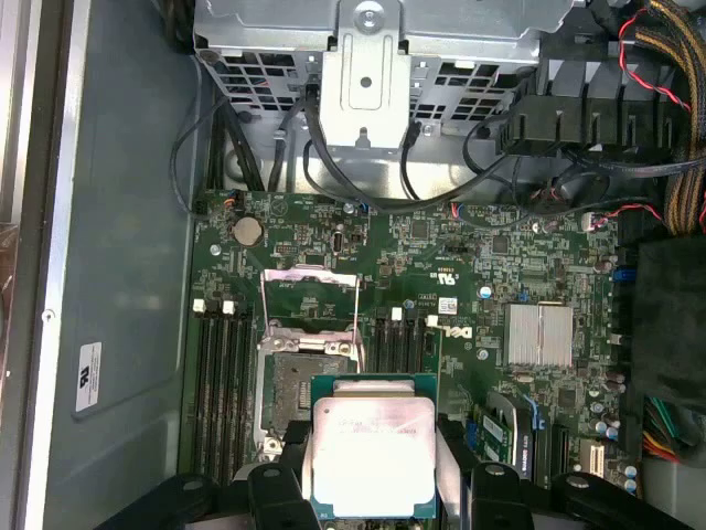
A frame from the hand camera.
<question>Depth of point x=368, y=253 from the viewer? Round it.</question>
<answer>Approx. 31cm.</answer>
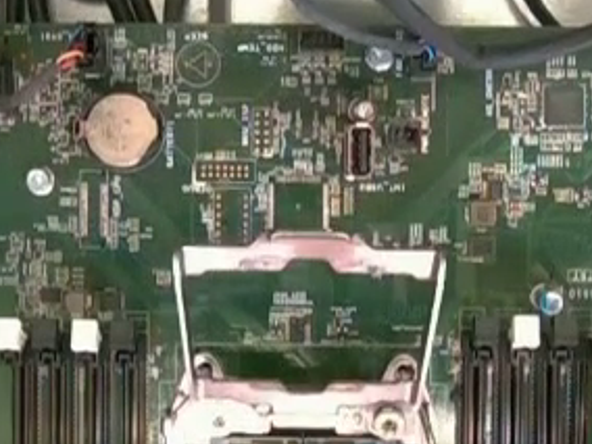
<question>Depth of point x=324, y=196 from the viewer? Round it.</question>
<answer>Approx. 23cm.</answer>
